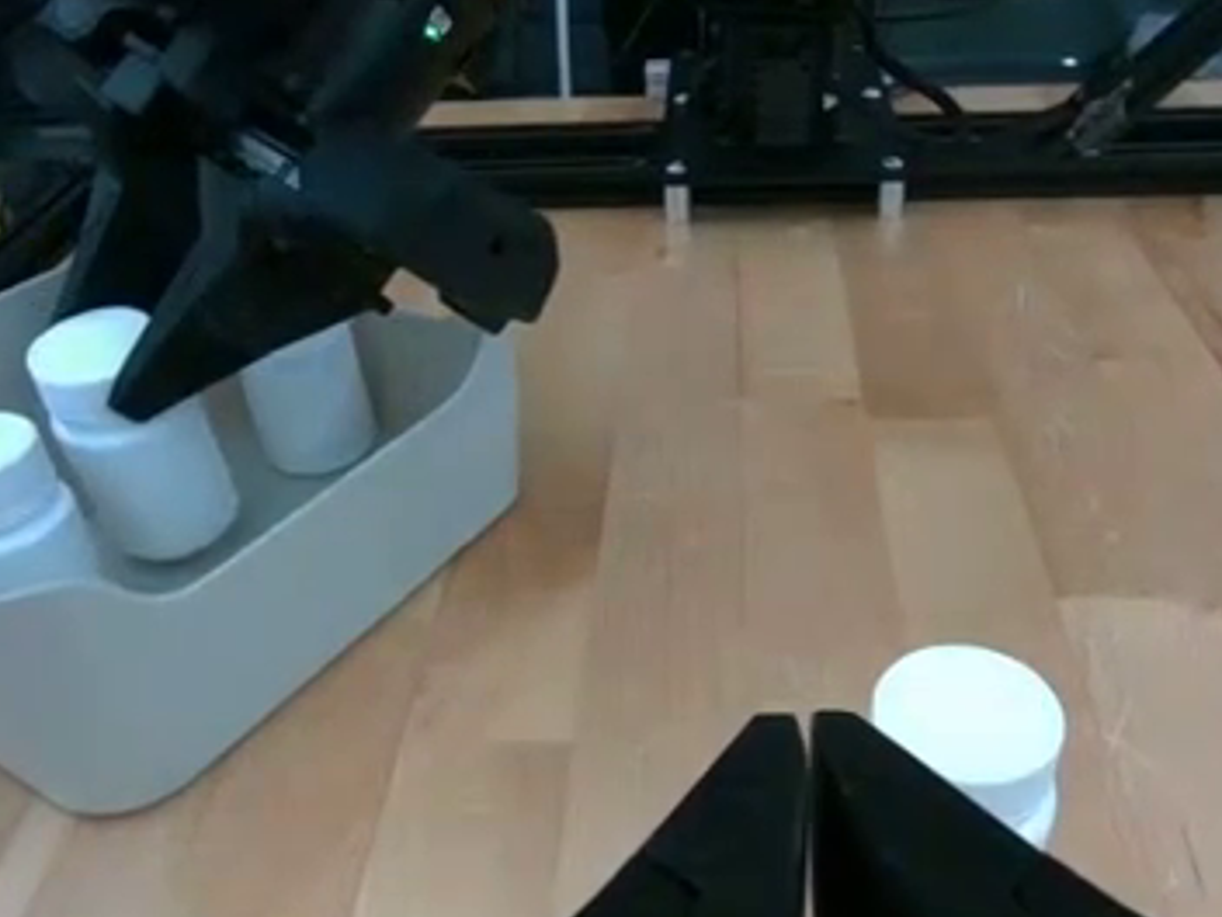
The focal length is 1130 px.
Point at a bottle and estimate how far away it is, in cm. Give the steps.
Location: (154, 477)
Edges: (80, 313), (190, 553)
Apparent size = sqrt((190 - 80)^2 + (553 - 313)^2) = 264 px
Actual size ≈ 7.7 cm
Distance from the camera = focal length * actual size / apparent size = 1130 * 7.7 / 264 = 33.0 cm
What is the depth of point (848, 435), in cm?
40.7
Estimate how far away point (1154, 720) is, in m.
0.299
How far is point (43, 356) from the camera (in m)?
0.317
